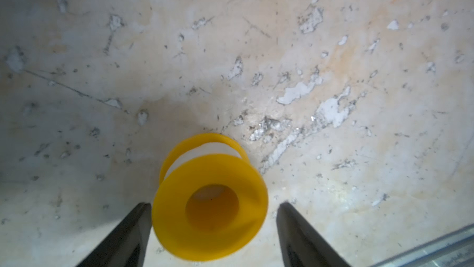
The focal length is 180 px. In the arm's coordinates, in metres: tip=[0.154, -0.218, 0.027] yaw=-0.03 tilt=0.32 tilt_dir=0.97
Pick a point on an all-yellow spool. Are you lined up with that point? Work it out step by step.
All-yellow spool: at (182, 223)
Going straight down, the gripper lands at: (213, 190)
Offset right in the image ≈ -0.018 m
Offset up in the image ≈ 0.004 m
Image right, in the arm's axes = (cos(yaw), sin(yaw)) = (cos(-0.03), sin(-0.03)) = (1.000, -0.030)
Image up, in the arm's axes = (-sin(yaw), cos(yaw)) = (0.030, 1.000)
Move = offset right × image right + offset up × image up = -0.018 × (1.000, -0.030) + 0.004 × (0.030, 1.000) = (-0.018, 0.005) m
New position = tip + move = (0.154, -0.218) + (-0.018, 0.005) = (0.136, -0.213) m
Length of the move = √((-0.018)² + 0.005²) = 0.019 m
Lined up (within 0.02 m)? 0.019 < 0.02, so yes
